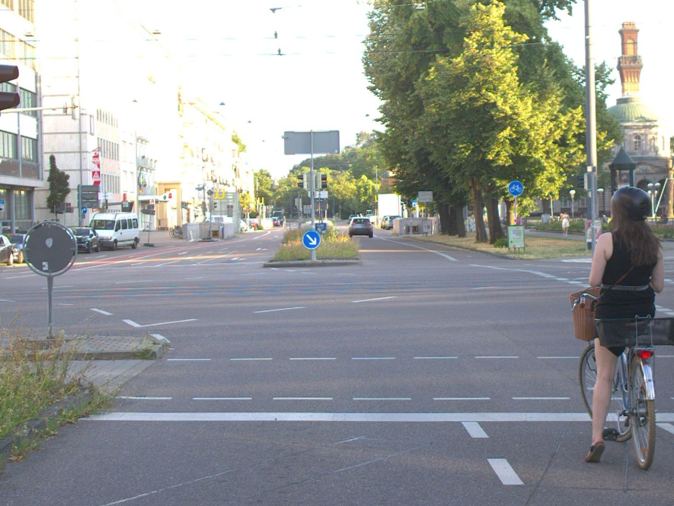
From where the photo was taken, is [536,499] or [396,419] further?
[396,419]

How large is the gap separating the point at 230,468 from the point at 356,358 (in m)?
7.93

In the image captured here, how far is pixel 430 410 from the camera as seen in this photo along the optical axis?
40.2 feet

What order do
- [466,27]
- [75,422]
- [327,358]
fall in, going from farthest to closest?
[466,27] → [327,358] → [75,422]

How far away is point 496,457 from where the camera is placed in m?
9.82

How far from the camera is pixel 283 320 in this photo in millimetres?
22684

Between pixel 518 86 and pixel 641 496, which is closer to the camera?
pixel 641 496

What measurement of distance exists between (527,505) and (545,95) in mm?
59881

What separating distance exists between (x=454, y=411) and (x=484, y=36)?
67.2m

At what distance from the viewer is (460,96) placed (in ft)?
217

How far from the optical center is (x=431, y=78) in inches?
2825

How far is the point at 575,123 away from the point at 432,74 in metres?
13.9

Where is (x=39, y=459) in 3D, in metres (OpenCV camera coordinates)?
(-1.88, 1.29, 9.34)

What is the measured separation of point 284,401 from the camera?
42.0 feet

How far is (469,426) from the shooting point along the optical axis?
1133 centimetres

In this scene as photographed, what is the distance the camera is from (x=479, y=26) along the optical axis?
6638 centimetres

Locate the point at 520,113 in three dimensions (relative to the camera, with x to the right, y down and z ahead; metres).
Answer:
(7.85, -5.93, 63.50)

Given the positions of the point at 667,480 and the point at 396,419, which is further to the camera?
the point at 396,419

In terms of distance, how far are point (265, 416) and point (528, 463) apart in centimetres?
285

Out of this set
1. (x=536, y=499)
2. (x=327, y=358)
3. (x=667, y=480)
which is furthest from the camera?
(x=327, y=358)

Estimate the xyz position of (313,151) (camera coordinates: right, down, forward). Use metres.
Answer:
(-0.85, -3.63, 53.11)

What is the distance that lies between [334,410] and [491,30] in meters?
55.6

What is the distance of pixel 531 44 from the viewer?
70406mm
